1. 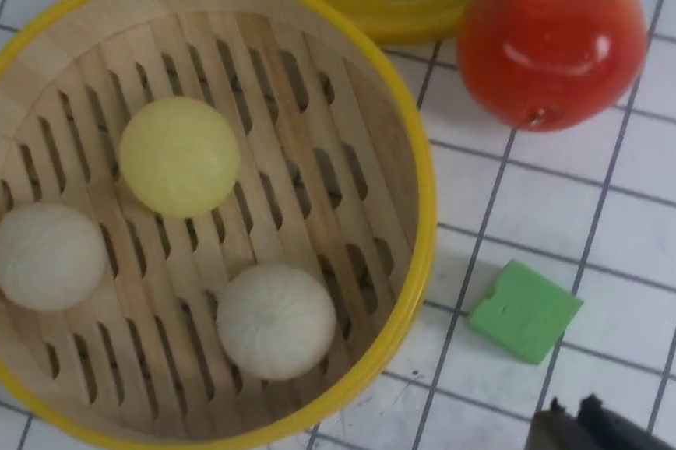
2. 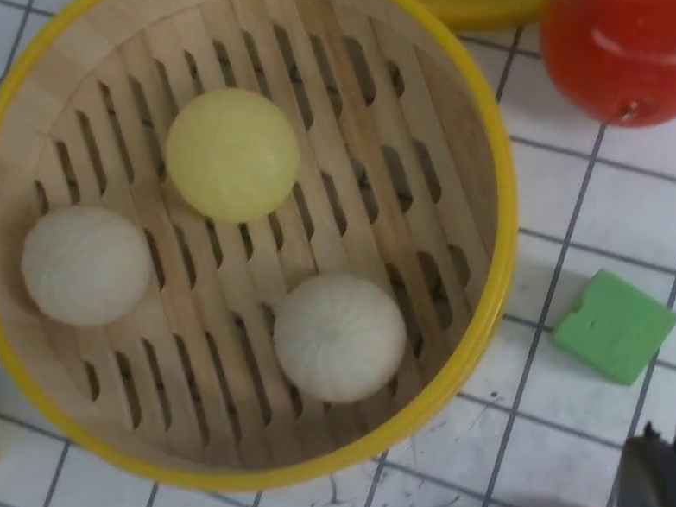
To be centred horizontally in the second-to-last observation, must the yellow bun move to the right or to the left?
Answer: right
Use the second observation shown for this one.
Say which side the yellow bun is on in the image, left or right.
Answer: left
